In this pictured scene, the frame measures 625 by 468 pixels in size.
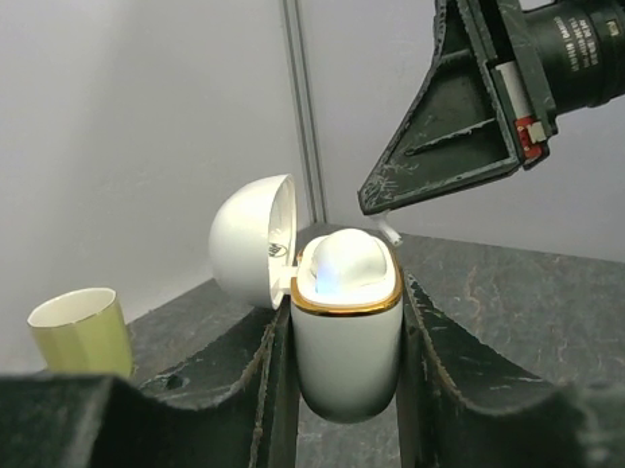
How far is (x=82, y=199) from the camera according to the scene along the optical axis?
2.364 feet

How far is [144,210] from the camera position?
2.602 feet

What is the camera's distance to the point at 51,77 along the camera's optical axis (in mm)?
671

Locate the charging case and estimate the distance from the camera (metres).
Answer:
(346,343), 0.095 metres

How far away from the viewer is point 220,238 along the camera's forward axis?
0.343 ft

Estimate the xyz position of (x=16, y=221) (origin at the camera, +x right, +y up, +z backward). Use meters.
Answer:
(-0.354, 0.016, -0.663)

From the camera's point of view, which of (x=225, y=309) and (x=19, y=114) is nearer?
(x=19, y=114)

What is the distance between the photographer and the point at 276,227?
4.58 inches

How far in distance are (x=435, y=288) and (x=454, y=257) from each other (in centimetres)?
10.4

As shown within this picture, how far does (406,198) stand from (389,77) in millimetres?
671

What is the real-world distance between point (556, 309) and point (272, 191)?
600 millimetres

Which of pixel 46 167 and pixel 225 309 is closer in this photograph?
pixel 46 167

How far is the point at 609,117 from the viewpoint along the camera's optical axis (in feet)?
2.267

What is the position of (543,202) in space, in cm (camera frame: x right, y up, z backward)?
(35.8, 4.9, -78.8)

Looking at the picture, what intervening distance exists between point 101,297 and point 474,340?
1.792 feet

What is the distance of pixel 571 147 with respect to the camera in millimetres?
735

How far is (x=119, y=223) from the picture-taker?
2.512 ft

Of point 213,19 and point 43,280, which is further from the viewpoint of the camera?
point 213,19
